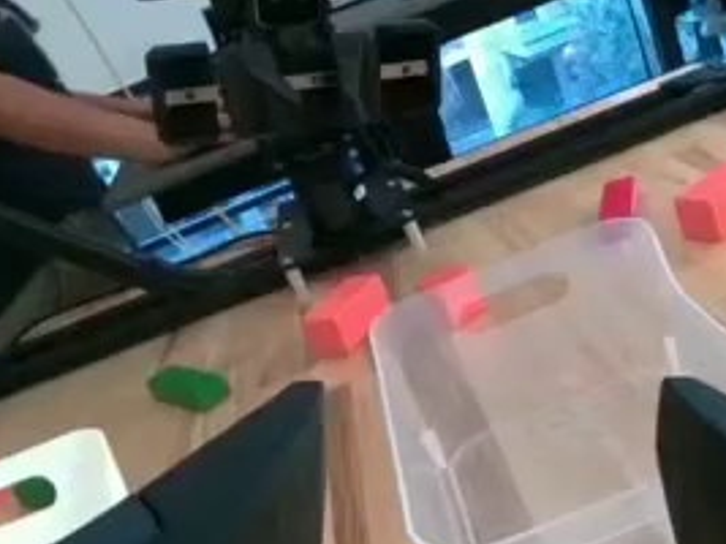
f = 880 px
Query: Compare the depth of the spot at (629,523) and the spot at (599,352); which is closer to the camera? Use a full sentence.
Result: Looking at the spot at (629,523) and the spot at (599,352), the camera sits closer to the spot at (629,523).
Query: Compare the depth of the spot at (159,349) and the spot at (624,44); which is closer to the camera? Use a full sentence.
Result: Looking at the spot at (159,349) and the spot at (624,44), the camera sits closer to the spot at (159,349).
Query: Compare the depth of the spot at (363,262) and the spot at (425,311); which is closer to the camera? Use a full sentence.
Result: Looking at the spot at (363,262) and the spot at (425,311), the camera sits closer to the spot at (425,311).
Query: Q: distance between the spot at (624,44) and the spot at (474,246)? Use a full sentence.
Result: The Euclidean distance from the spot at (624,44) to the spot at (474,246) measures 2738 millimeters.
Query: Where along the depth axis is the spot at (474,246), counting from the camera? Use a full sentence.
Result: The spot at (474,246) has a depth from the camera of 681 millimeters.
